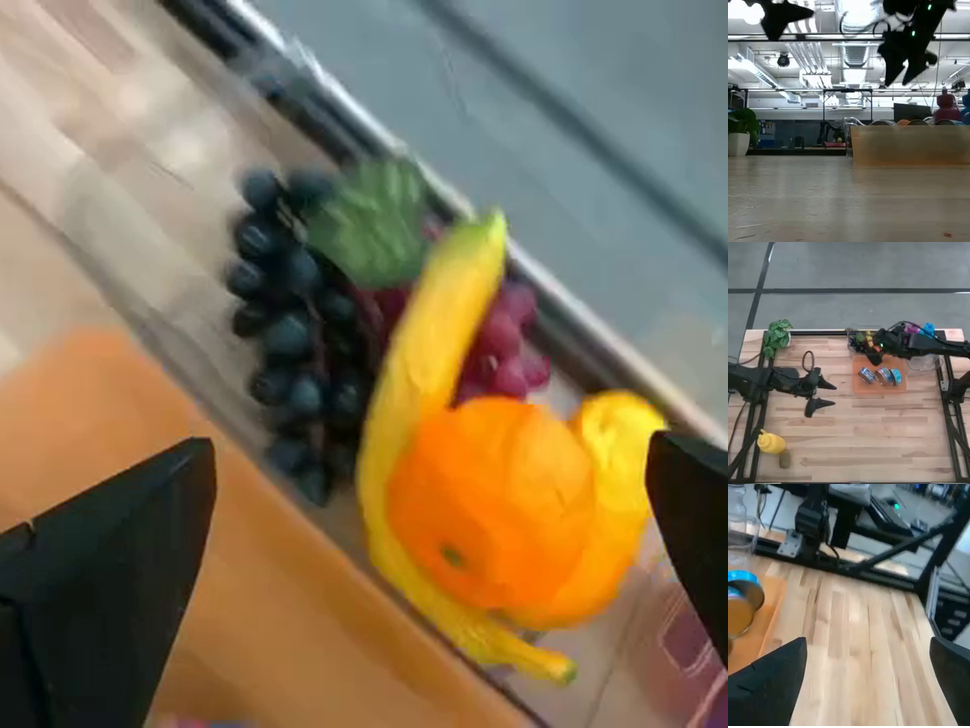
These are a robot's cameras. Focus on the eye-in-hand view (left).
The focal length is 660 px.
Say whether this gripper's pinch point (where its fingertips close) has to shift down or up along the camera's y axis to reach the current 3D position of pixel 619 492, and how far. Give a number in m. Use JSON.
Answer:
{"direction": "down", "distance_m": 0.036}

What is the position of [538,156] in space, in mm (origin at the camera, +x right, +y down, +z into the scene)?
(424, -502, 1572)

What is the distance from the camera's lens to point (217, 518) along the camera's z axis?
0.926ft

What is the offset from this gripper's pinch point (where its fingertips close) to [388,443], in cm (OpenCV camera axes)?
(-0.4, 1.4, 14.8)

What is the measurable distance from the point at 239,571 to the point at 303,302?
0.380 feet

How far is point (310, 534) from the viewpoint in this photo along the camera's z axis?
11.23 inches

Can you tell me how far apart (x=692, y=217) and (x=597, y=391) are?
1509mm

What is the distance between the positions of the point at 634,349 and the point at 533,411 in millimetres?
129

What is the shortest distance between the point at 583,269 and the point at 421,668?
8.60 inches

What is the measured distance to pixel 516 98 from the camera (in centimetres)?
162.8

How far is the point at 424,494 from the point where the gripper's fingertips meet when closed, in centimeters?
12.9

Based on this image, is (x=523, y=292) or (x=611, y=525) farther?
(x=523, y=292)

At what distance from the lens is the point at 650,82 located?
1762 mm

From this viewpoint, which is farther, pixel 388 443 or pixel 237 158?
pixel 237 158

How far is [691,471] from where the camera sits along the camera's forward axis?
98 millimetres

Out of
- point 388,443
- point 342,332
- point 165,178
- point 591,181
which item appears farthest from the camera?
point 591,181

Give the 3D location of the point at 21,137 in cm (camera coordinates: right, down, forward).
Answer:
(-17.0, -11.2, 32.8)

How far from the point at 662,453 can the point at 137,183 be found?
11.67 inches

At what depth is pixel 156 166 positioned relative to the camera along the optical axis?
0.34 meters

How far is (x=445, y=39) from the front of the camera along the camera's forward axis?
5.420 feet

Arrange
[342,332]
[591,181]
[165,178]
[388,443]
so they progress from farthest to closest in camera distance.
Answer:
[591,181] > [165,178] > [342,332] > [388,443]

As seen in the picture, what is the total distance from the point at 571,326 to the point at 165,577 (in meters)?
0.29

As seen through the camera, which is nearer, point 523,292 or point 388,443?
point 388,443

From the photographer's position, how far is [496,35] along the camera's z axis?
1697 mm

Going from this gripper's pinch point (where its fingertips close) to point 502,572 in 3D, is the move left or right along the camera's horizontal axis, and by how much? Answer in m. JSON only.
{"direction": "right", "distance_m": 0.034}

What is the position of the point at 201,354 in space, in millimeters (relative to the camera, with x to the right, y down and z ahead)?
(-75, -4, 308)

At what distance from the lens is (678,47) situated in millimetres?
1839
